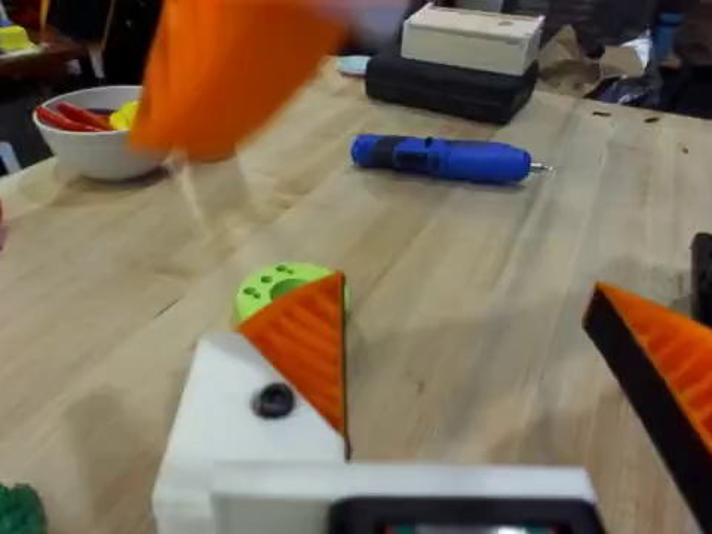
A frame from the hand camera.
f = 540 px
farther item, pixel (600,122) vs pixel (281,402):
pixel (600,122)
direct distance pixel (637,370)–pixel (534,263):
347 mm
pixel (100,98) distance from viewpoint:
648 mm
